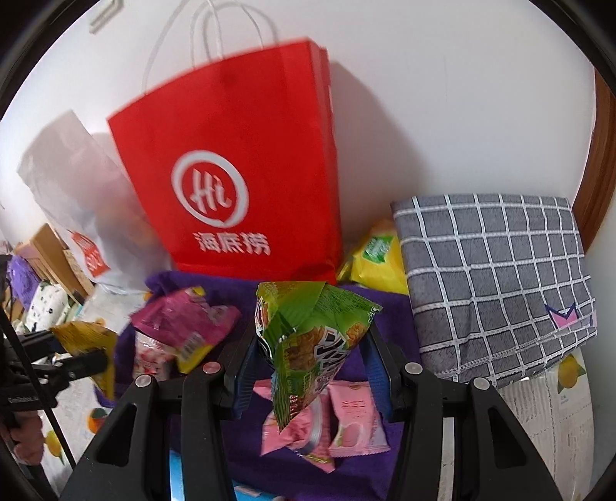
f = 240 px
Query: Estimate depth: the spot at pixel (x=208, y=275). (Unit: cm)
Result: 29.4 cm
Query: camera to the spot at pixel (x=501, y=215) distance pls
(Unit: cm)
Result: 23.4 cm
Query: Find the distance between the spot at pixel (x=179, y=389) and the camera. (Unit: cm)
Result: 6.5 cm
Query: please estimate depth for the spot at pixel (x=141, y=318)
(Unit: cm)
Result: 21.9 cm
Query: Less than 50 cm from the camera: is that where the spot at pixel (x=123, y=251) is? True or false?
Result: True
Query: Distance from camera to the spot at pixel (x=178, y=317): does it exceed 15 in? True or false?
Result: False
